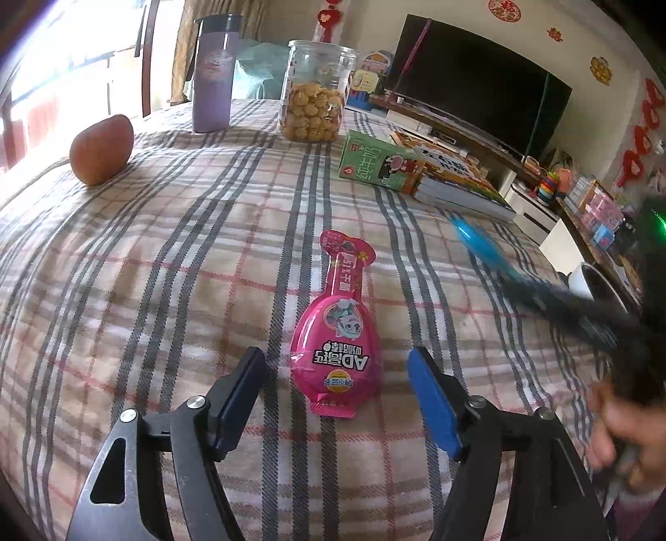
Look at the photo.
> does the camera sit more than 0.1 m from pixel [533, 331]
yes
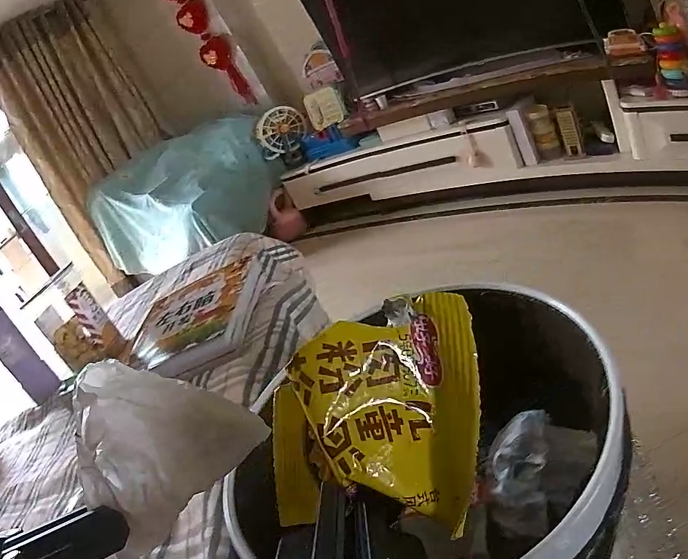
> does the camera sit more than 0.8 m from pixel [468, 202]
yes
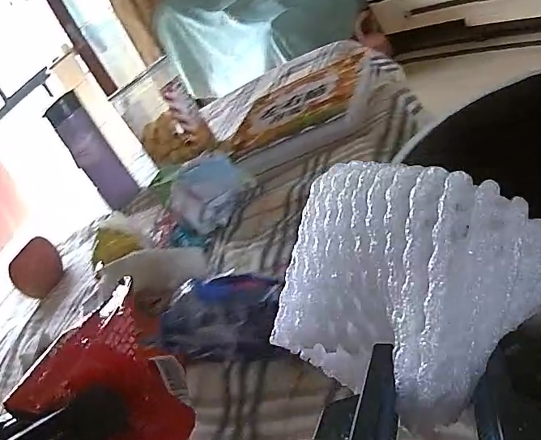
> does the camera sit more than 0.06 m from pixel [311, 351]
yes
